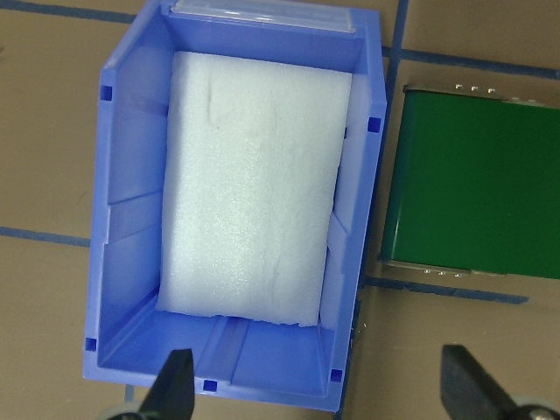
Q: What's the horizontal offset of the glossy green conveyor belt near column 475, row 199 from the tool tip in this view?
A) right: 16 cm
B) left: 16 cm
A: A)
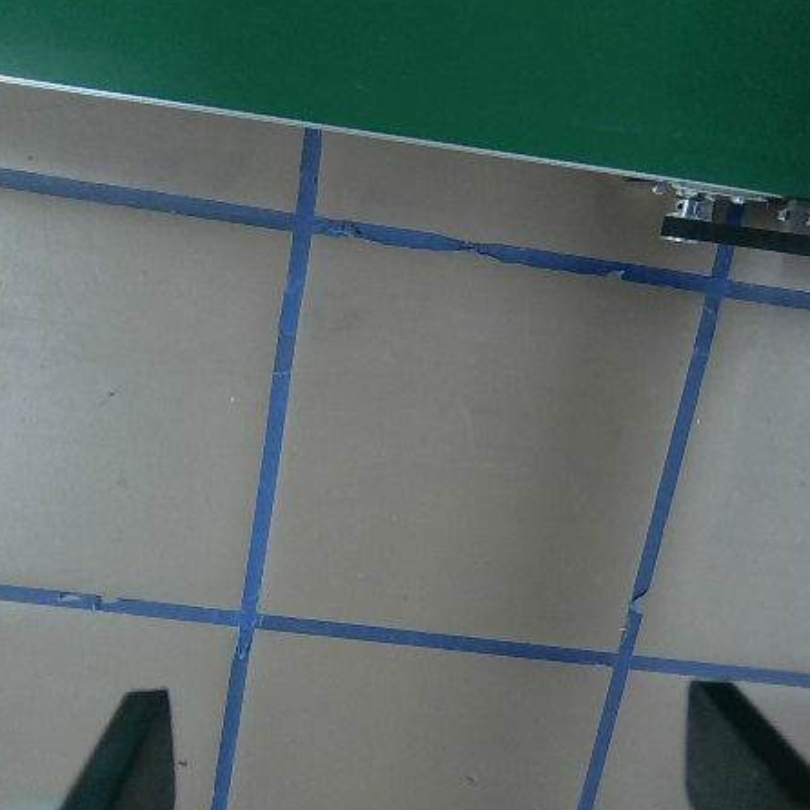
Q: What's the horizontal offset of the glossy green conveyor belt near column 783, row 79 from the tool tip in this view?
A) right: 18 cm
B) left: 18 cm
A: A)
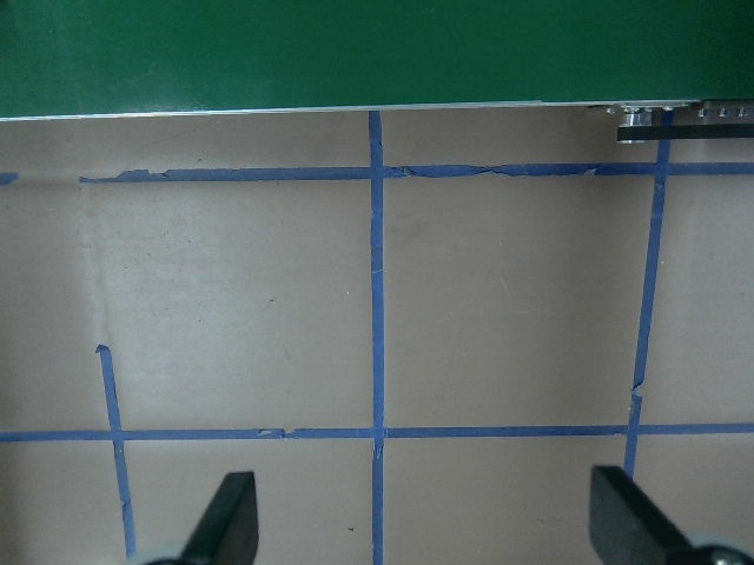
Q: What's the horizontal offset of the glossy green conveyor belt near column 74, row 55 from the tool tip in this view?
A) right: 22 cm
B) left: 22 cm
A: B)
